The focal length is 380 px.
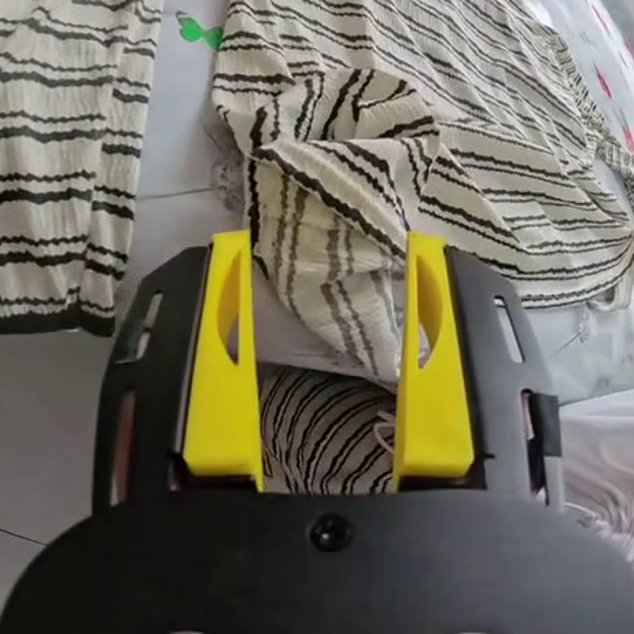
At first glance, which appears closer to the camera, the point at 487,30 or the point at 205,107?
the point at 205,107

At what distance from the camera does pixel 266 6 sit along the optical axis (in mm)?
212

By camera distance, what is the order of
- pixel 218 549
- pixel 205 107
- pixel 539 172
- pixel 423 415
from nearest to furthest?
pixel 218 549, pixel 423 415, pixel 205 107, pixel 539 172

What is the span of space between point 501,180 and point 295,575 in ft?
1.246

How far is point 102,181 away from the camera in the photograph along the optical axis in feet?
0.566

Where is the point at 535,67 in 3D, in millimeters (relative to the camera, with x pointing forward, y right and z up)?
(387, 294, 319)

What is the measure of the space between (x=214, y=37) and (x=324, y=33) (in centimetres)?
9.6

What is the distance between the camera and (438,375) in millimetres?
79

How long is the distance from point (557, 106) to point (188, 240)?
0.525 m

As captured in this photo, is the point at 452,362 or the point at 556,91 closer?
the point at 452,362

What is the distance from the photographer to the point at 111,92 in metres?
0.166

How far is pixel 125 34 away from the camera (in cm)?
16.9

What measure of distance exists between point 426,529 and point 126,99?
222 millimetres

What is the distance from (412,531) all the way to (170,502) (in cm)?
3.7

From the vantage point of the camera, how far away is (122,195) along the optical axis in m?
0.177

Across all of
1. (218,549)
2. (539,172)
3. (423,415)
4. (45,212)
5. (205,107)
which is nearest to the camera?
(218,549)

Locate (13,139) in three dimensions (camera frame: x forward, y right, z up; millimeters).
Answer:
(142, -152, 77)

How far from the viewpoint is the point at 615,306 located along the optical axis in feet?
1.531

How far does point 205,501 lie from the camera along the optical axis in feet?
0.189

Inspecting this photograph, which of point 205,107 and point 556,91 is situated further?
point 556,91

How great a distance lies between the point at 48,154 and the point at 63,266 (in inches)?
2.27

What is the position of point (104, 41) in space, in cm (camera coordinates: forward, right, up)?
(16.5, -12.8, 15.0)

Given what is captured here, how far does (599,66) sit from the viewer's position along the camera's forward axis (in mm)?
751
